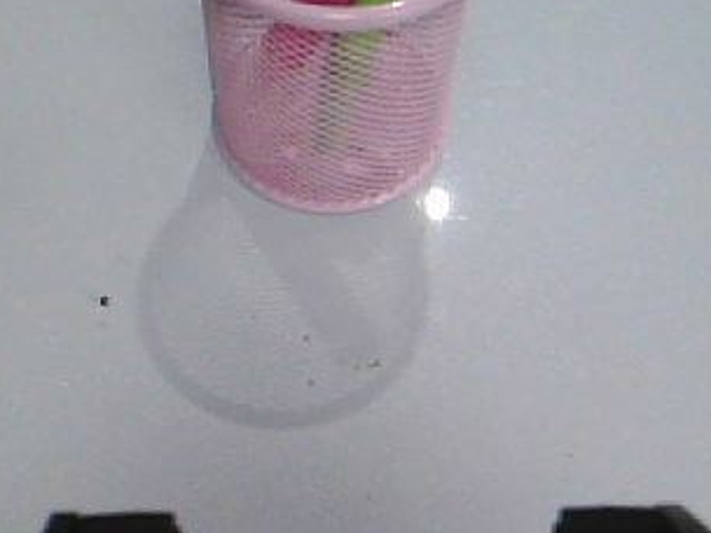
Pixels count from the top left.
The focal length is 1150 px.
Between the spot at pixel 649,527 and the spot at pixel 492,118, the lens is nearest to the spot at pixel 649,527.
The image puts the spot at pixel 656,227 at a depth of 38.5 centimetres.
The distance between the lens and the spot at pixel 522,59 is 41.8 centimetres.
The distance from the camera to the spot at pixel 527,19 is 42.7 centimetres.
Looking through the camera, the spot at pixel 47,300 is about 36.2 centimetres away.
